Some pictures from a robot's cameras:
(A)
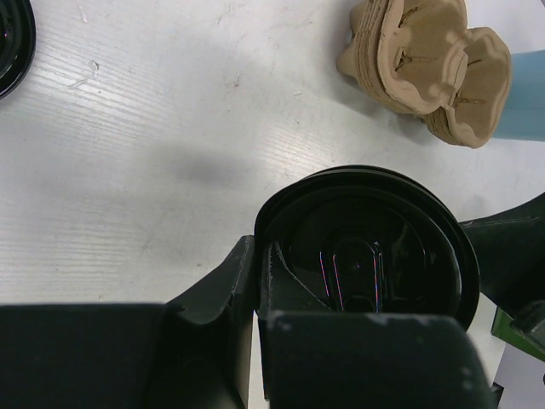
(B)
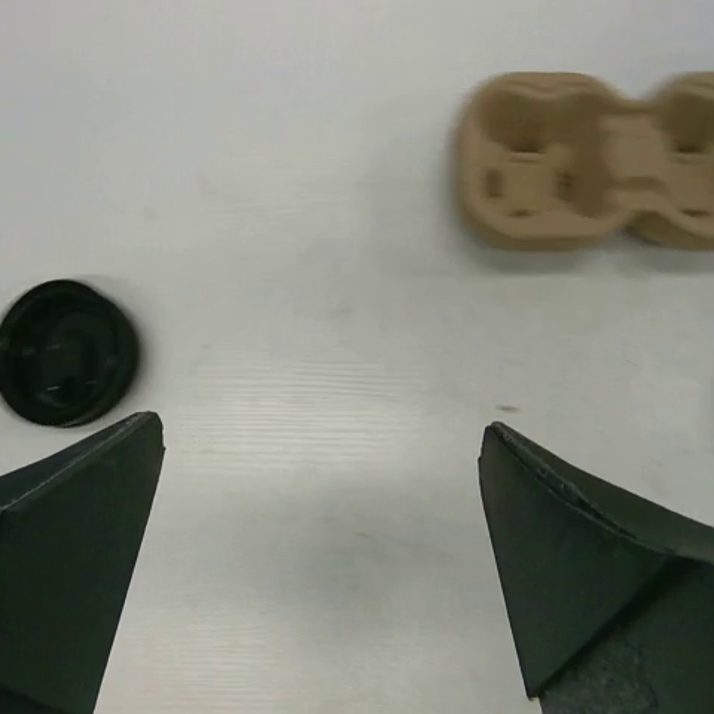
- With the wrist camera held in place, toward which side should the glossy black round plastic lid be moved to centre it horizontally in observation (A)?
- left
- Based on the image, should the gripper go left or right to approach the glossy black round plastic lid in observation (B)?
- left
